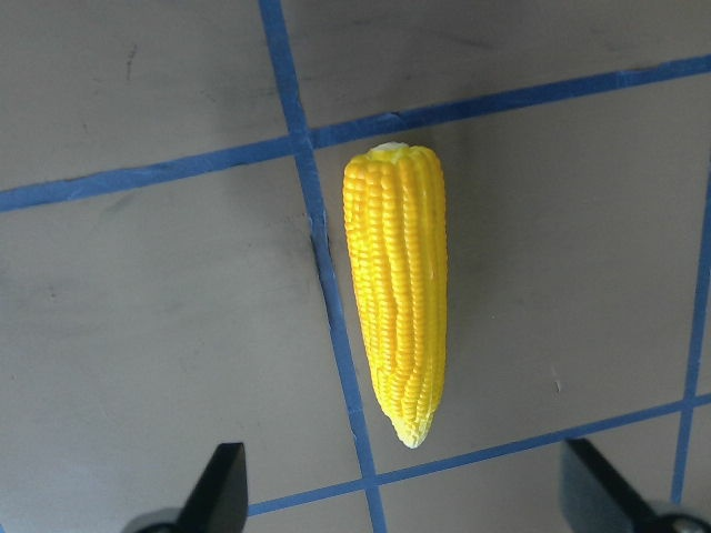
The end-effector-frame vertical offset from the gripper line to the corn at (393,183) comes out to 88 millimetres up.
Relative to the camera, the corn at (393,183) sits at a depth of 235 millimetres.
